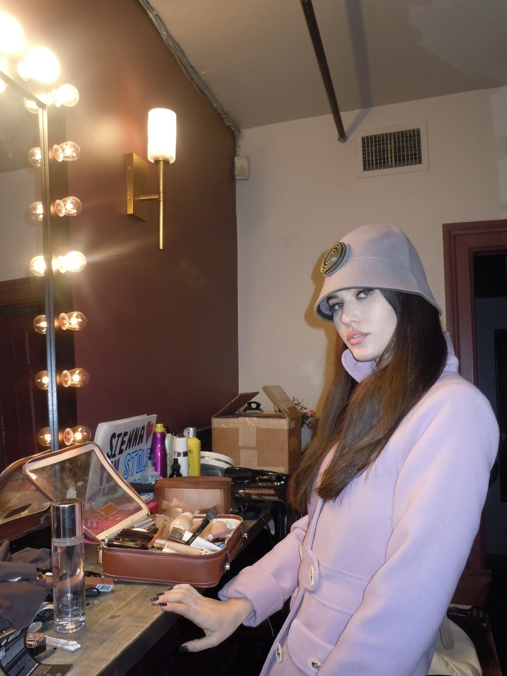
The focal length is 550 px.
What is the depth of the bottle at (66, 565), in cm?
87.2
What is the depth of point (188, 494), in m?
1.436
